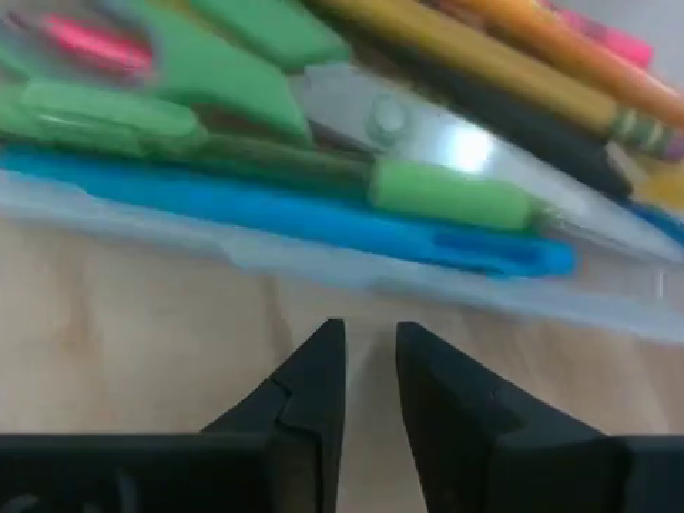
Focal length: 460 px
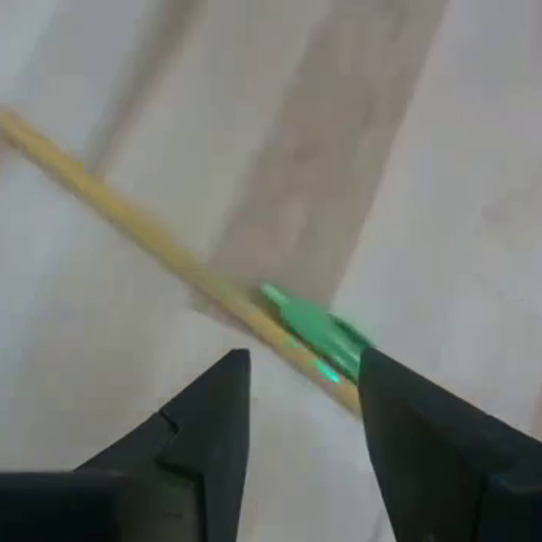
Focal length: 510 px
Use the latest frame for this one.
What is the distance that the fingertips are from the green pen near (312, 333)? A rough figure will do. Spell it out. Six centimetres.
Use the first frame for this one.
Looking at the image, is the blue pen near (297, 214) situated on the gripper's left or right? Left.
